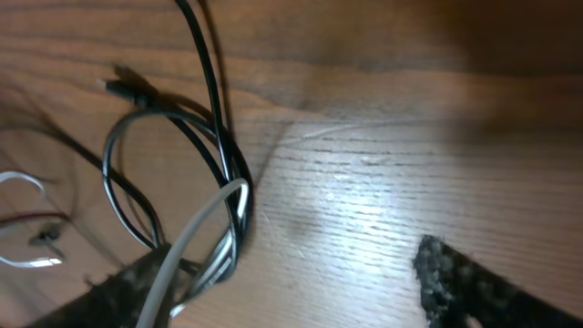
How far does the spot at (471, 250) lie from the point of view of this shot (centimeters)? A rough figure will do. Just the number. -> 13
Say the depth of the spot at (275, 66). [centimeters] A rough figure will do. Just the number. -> 13
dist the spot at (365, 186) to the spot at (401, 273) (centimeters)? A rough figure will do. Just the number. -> 5
